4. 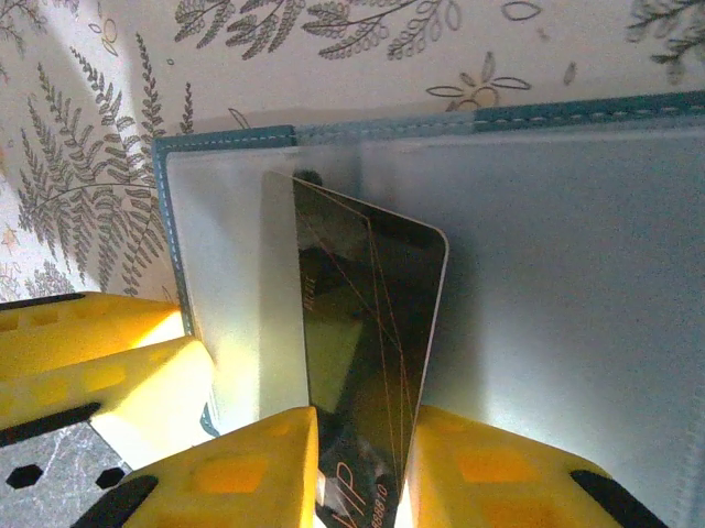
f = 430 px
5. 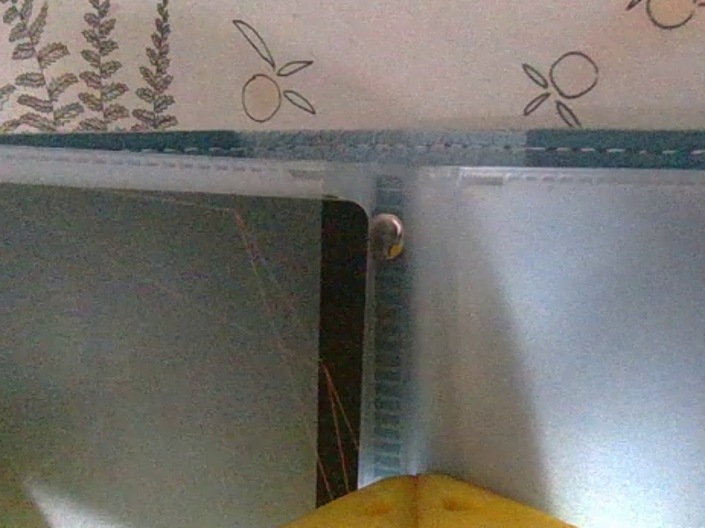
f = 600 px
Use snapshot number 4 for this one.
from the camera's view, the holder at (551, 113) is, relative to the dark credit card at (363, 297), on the right.
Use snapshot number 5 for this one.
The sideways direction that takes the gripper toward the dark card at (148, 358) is left.
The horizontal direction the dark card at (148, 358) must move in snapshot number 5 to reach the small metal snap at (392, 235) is right.
